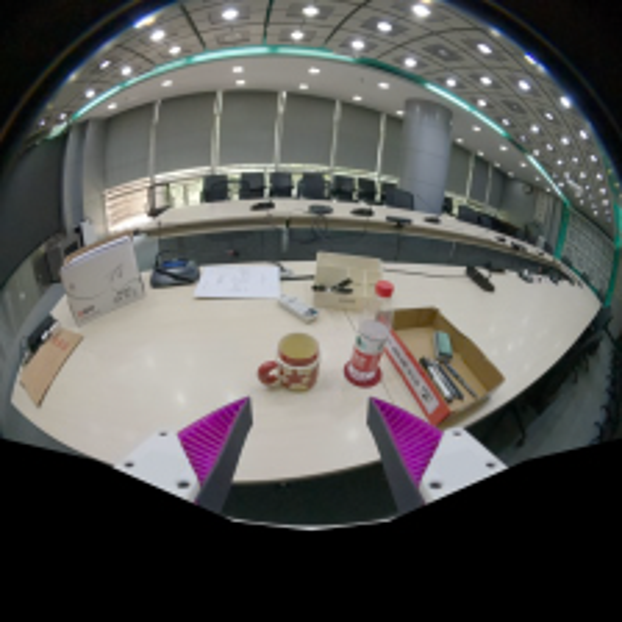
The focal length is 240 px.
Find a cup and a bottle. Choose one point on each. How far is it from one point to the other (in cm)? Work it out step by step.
Cup: pixel (295, 365), depth ≈ 43.9 cm
Bottle: pixel (376, 320), depth ≈ 41.6 cm
Difference across the image ≈ 16.5 cm
Depth difference = 43.9 - 41.6 = 2.3 cm
Distance = sqrt(difference across the image^2 + depth difference^2) = sqrt(16.5^2 + 2.3^2) = 16.7 cm
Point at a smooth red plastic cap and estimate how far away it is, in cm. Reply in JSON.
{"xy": [384, 287], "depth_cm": 38.6}
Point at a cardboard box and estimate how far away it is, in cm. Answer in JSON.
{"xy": [412, 340], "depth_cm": 64.7}
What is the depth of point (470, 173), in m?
5.434
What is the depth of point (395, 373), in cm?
54.1
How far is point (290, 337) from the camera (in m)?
0.479
